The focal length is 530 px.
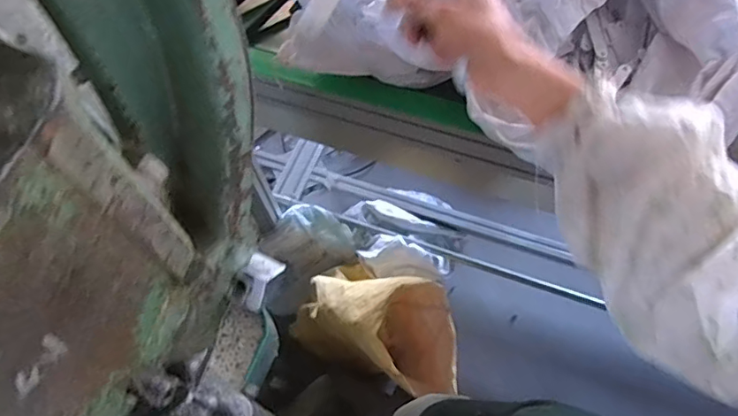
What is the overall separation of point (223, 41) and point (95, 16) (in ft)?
0.134

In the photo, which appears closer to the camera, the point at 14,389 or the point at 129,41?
the point at 14,389

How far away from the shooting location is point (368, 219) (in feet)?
4.757

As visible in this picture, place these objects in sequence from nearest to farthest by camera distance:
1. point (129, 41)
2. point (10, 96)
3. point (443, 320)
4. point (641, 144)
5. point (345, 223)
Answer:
point (10, 96) < point (129, 41) < point (641, 144) < point (443, 320) < point (345, 223)

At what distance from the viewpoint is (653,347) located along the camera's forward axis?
384 mm

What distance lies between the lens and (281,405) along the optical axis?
1.221 m

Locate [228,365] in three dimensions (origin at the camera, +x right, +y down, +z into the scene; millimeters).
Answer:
(-159, 178, 594)

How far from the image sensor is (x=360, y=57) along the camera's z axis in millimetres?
717

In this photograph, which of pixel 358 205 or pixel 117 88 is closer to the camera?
pixel 117 88

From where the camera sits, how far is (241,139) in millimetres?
223

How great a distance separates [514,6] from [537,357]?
104.0cm

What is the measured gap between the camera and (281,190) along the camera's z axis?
1515 mm

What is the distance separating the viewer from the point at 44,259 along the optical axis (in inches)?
5.65

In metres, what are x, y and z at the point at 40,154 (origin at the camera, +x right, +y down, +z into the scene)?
(-0.082, -0.013, 0.132)

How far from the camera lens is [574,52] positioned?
75.6 centimetres

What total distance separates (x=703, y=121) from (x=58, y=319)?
382mm

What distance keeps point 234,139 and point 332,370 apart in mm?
1155

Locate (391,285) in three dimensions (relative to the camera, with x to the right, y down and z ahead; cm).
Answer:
(4.8, 16.3, 111.0)

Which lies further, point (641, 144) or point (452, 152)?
point (452, 152)

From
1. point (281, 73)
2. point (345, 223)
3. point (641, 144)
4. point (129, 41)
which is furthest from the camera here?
point (345, 223)

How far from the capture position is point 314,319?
1.247 metres

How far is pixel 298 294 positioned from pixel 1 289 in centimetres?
136.7

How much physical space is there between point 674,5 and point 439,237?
86.6 cm
